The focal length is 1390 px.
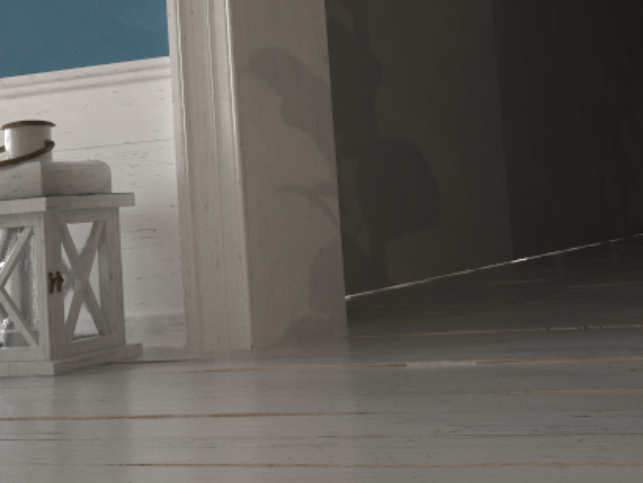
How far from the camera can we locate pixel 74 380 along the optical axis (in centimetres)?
250

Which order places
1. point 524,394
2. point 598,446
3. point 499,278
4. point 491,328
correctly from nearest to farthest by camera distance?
point 598,446 < point 524,394 < point 491,328 < point 499,278

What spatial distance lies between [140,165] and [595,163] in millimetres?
4016

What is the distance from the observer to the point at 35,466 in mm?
1637

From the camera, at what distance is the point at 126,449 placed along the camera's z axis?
67.1 inches

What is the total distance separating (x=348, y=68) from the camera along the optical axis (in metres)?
4.24

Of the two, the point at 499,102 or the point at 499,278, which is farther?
the point at 499,102

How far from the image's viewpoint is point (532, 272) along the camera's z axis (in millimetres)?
4602

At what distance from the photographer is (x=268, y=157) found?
2.88 m

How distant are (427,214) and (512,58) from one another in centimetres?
117

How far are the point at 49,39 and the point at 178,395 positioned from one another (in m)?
1.14

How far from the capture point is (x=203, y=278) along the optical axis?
2814 millimetres

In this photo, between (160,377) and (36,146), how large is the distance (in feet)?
1.93

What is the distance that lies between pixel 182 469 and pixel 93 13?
1.63 m

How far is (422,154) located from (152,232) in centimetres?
195

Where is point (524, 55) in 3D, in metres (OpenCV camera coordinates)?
(0.85, -0.77, 5.74)

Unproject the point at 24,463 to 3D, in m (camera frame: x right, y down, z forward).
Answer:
(-0.34, 0.25, 1.67)

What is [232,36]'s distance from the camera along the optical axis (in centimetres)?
277

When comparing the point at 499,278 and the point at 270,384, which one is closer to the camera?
the point at 270,384

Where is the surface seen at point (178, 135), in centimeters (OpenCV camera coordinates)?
(-29, -21, 281)

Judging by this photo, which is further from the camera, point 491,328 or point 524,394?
point 491,328

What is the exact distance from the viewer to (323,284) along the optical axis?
3.06 metres

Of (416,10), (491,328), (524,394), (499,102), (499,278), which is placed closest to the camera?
(524,394)
